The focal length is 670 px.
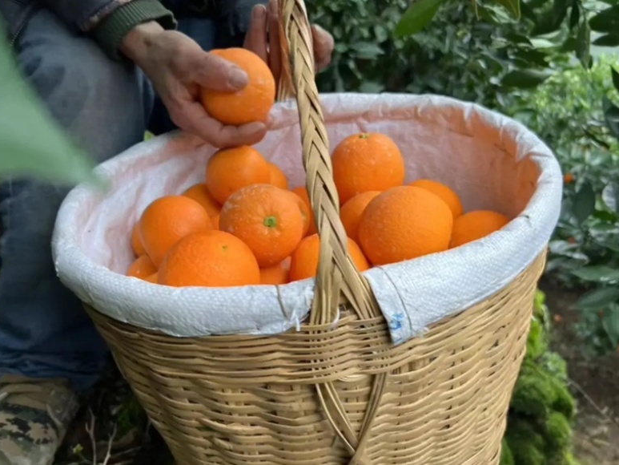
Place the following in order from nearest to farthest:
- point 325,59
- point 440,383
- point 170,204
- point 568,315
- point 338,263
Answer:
point 338,263 → point 440,383 → point 170,204 → point 325,59 → point 568,315

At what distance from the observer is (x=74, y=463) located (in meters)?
0.83

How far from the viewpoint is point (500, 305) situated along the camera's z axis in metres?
0.57

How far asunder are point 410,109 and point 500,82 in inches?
10.8

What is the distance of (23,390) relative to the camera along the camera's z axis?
0.76m

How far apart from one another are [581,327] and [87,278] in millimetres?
913

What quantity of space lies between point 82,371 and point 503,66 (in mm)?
772

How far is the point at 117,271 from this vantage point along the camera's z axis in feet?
2.54

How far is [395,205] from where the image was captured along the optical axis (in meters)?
0.62

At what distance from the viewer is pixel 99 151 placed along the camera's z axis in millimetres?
773

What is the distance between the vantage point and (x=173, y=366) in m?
0.55

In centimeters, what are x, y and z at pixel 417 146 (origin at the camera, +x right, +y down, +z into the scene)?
(14, -11, 90)

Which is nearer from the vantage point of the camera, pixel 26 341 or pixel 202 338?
pixel 202 338

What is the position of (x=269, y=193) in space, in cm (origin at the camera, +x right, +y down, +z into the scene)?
(-4, -4, 64)

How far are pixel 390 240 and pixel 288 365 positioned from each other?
0.17 metres

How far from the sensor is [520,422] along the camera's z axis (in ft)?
3.25

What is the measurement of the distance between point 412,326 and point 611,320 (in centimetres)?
48

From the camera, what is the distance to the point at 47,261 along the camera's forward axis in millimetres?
728

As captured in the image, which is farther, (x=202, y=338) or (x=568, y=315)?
(x=568, y=315)

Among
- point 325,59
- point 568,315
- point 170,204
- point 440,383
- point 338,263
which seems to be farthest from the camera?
point 568,315

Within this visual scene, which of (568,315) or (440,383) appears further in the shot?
(568,315)

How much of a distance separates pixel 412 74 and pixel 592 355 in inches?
22.9

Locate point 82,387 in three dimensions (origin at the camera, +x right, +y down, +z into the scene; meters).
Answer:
(-0.27, 0.18, 0.79)
